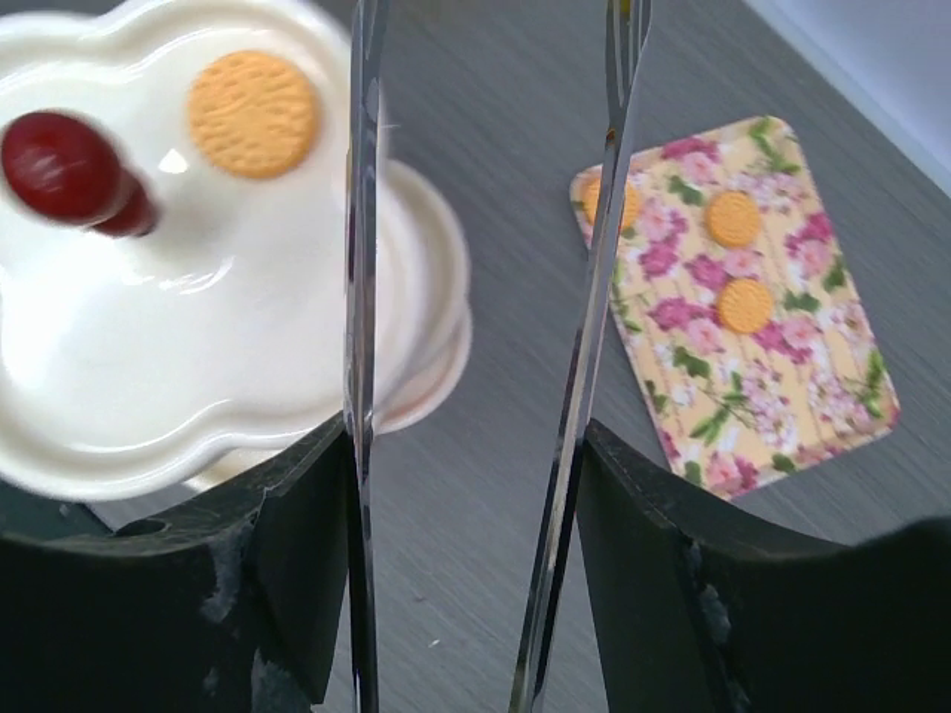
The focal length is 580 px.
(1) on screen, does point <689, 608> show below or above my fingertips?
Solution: below
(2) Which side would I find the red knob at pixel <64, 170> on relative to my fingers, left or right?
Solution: left
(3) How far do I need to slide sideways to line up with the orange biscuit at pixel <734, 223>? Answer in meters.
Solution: right by 0.221
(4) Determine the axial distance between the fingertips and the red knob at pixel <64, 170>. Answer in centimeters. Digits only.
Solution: 4.5
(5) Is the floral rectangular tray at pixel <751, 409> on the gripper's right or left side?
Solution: right
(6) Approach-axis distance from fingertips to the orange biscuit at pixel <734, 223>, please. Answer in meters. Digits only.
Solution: 0.324
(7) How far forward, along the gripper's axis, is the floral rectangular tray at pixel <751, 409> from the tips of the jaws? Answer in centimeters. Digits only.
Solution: 20.0
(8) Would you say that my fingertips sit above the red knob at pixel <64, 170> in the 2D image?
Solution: no
